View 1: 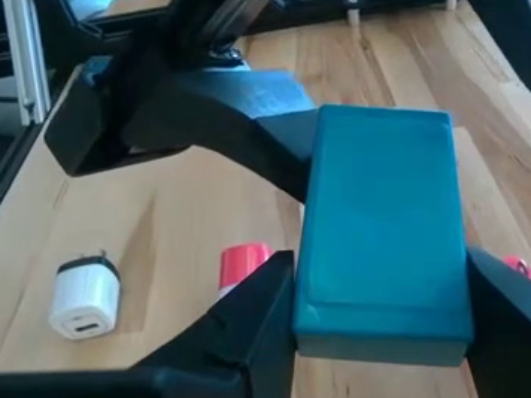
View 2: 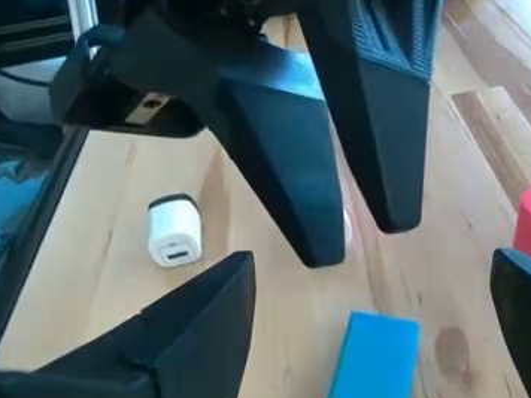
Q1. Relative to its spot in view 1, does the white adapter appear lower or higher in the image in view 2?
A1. Higher.

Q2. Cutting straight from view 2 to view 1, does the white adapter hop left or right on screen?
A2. Left.

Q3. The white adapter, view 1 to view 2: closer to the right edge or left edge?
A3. Right edge.

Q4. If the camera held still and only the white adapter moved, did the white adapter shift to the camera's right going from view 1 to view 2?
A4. Yes.

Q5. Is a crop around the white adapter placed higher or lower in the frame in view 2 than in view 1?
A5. Higher.

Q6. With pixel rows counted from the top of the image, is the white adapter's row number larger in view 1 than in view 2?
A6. Yes.

